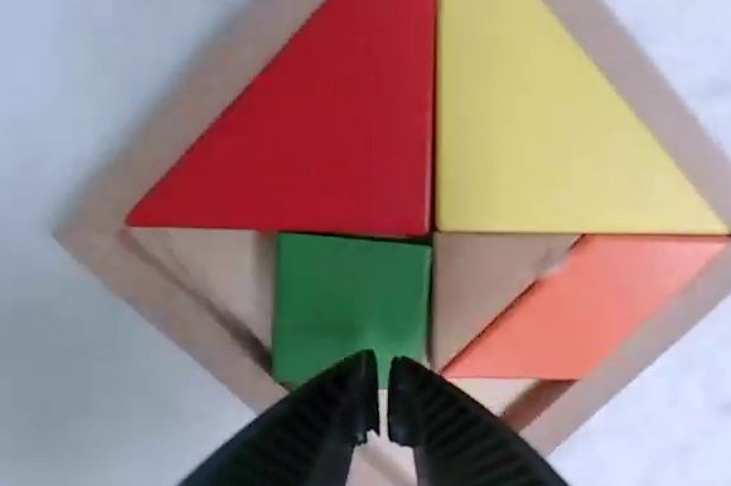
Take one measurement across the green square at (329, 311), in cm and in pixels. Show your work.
Real size: about 3.7 cm
Opposite edges: (275, 309), (429, 316)
Size in the image = sqrt((429 - 275)^2 + (316 - 309)^2) = 154 px
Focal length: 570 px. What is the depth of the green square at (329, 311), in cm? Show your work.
Depth = focal length * real size / size in the image = 570 * 3.7 / 154 = 13.7 cm
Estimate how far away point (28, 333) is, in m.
0.144
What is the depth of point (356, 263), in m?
0.135
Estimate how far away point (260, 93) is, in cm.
12.5
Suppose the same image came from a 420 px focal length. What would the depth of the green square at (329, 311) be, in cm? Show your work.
Depth = focal length * real size / size in the image = 420 * 3.7 / 154 = 10.1 cm
